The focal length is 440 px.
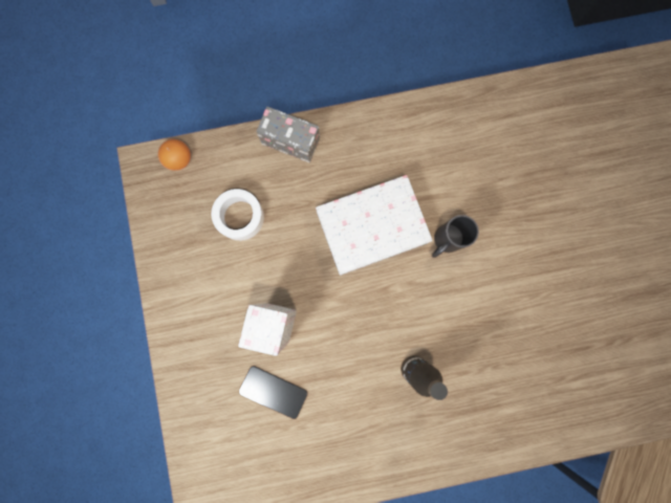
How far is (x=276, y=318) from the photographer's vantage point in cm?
77.0

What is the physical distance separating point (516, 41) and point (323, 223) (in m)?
1.595

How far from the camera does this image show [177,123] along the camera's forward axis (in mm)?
1915

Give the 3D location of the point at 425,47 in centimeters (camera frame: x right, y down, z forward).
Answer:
(40.3, -91.7, 195.9)

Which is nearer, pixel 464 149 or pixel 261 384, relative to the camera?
pixel 261 384

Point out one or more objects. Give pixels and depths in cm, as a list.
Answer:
- box (288, 134): 94.3 cm
- bottle (424, 377): 80.2 cm
- phone (274, 392): 95.7 cm

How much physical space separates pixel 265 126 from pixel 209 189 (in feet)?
0.662

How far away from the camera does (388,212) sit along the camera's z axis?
945mm

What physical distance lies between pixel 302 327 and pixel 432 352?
297mm

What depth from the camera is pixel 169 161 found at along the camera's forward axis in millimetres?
959

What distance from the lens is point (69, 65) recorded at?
1.940 meters

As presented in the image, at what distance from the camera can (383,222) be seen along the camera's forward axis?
943 mm

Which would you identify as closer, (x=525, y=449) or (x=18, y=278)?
(x=525, y=449)

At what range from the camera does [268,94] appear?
1.931 metres

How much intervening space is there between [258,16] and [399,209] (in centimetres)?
149.3

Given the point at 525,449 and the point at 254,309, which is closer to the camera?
the point at 254,309

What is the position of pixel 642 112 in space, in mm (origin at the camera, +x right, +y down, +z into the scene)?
(730, -331, 1037)

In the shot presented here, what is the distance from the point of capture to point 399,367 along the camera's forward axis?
38.27 inches
